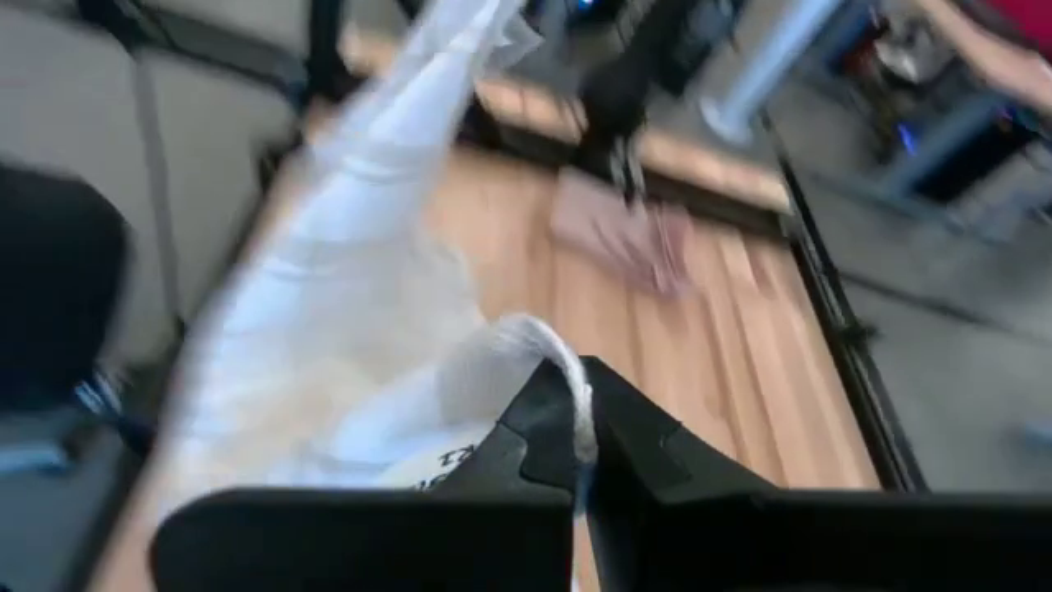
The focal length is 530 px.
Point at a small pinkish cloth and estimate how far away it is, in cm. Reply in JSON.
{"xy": [630, 235], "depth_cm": 71.5}
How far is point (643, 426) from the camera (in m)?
0.074
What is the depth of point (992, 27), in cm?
237.9
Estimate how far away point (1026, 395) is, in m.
2.196
